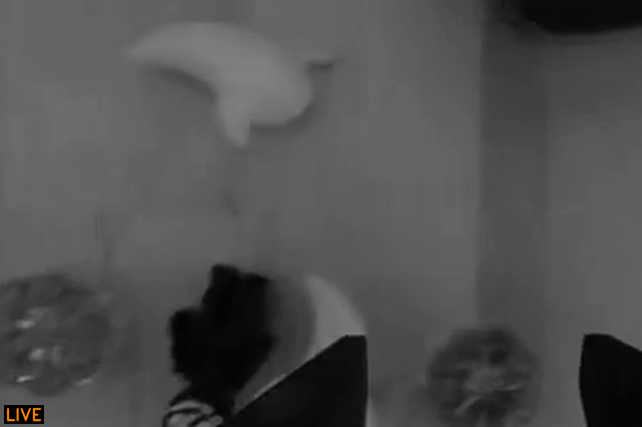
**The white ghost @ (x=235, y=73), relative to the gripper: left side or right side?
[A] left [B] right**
A

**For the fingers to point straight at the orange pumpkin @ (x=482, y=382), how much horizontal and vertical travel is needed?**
0.3 centimetres to the right; 1.2 centimetres down

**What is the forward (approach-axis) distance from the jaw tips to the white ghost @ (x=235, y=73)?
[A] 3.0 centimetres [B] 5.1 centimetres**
A

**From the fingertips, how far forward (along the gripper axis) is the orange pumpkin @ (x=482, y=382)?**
1.1 centimetres

